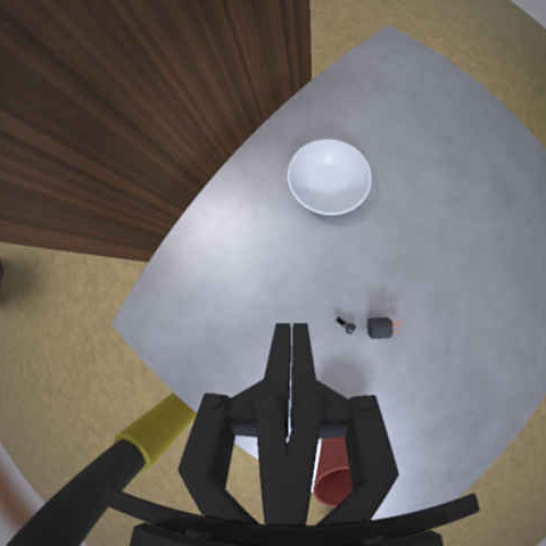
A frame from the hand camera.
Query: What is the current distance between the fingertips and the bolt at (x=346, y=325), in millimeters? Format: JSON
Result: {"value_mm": 245}
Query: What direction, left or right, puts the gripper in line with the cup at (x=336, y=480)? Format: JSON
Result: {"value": "right"}
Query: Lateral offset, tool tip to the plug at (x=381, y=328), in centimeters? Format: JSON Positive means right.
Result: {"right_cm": 10.4}
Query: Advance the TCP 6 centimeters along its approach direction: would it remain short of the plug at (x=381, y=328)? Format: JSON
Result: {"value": true}
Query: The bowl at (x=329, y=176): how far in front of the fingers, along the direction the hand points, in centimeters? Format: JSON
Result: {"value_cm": 29.4}
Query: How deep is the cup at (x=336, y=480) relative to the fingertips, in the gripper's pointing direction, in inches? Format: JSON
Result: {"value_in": 0.8}
